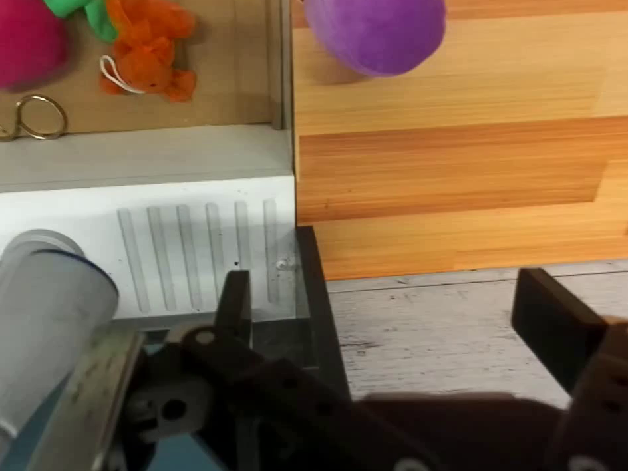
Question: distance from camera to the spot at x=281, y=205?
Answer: about 30.9 cm

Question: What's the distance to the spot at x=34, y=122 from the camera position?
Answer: about 37.5 cm

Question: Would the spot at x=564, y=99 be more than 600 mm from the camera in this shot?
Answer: no

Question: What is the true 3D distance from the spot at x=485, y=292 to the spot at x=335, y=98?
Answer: about 18.8 cm

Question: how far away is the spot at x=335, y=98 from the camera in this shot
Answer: about 27.9 cm

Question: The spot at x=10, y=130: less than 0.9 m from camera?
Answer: yes

